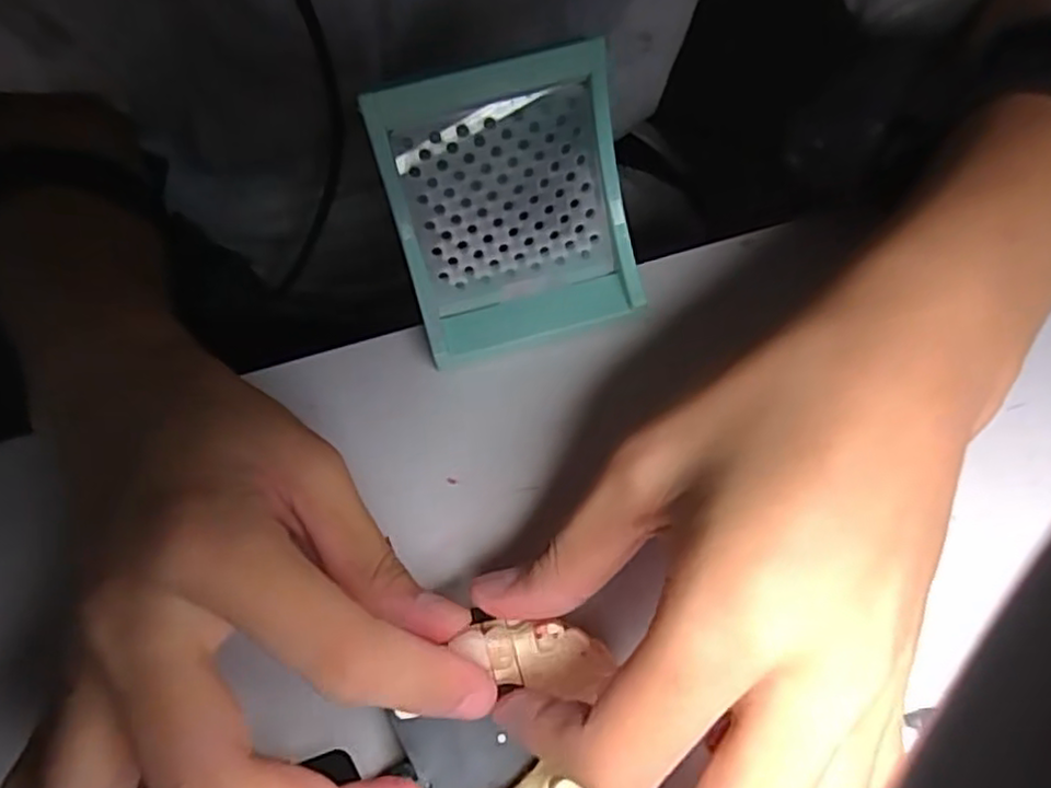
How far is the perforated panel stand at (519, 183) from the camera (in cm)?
23.9
